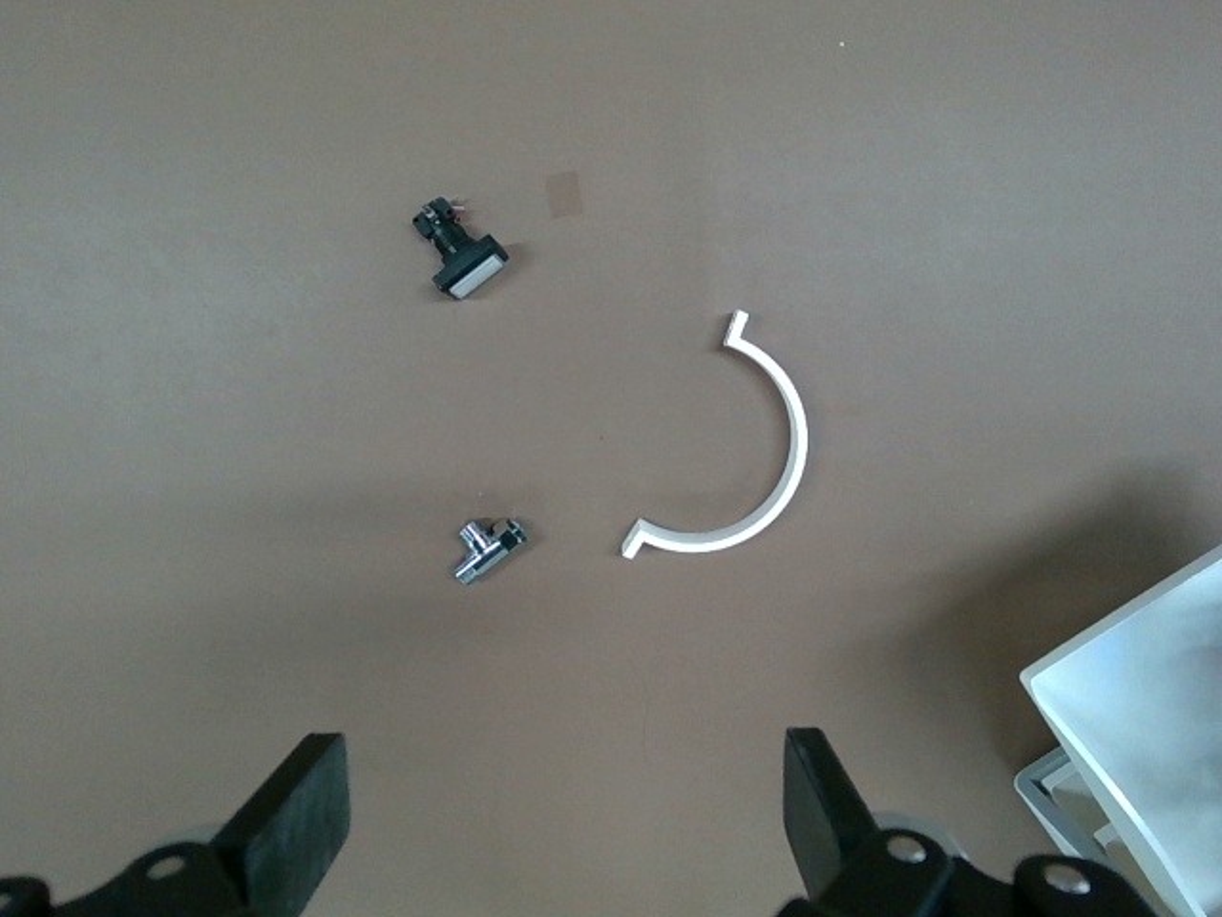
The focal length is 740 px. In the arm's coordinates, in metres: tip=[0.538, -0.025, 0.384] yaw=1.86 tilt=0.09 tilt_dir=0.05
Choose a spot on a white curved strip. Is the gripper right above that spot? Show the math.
White curved strip: pixel (690, 543)
Going straight down, the gripper lands at: (613, 461)
Error right in the picture ≈ 0.055 m
Error up in the picture ≈ -0.060 m
Picture right, in the arm's axes = (cos(yaw), sin(yaw)) = (cos(1.86), sin(1.86)) = (-0.285, 0.958)
Picture up, in the arm's axes = (-sin(yaw), cos(yaw)) = (-0.958, -0.285)
Move = error right × picture right + error up × picture up = 0.055 × (-0.285, 0.958) + (-0.060) × (-0.958, -0.285) = (0.042, 0.070) m
New position = tip + move = (0.538, -0.025) + (0.042, 0.070) = (0.580, 0.045) m
Length of the move = √(0.042² + 0.070²) = 0.082 m
Lined up (within 0.02 m)? 0.082 ≥ 0.02, so no
